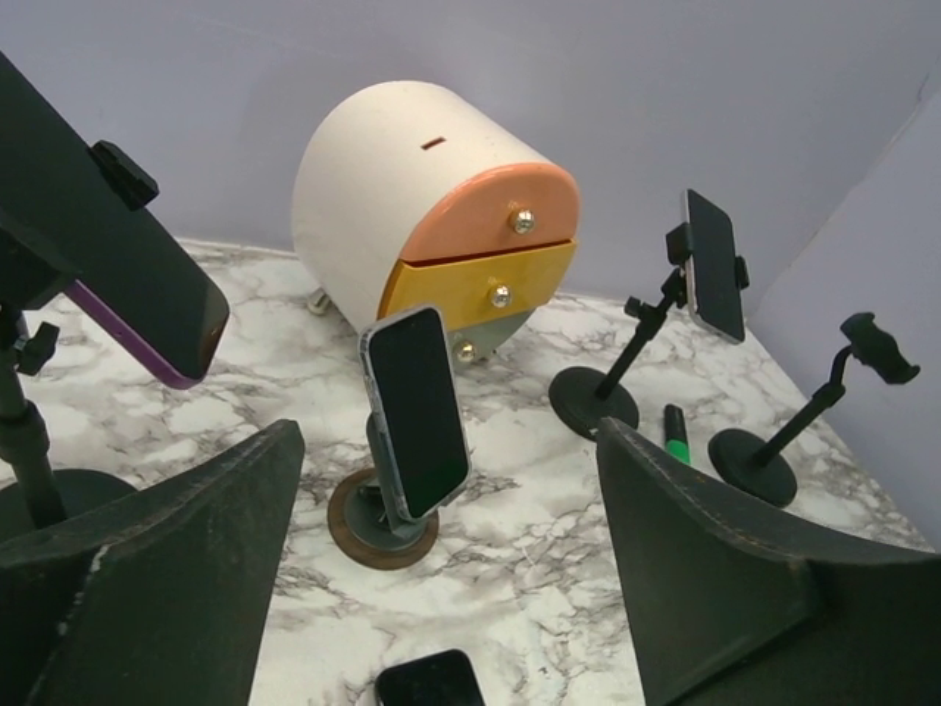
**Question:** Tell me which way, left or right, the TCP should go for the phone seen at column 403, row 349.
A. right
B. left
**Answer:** B. left

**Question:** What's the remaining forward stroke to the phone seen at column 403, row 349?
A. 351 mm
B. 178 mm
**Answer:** B. 178 mm

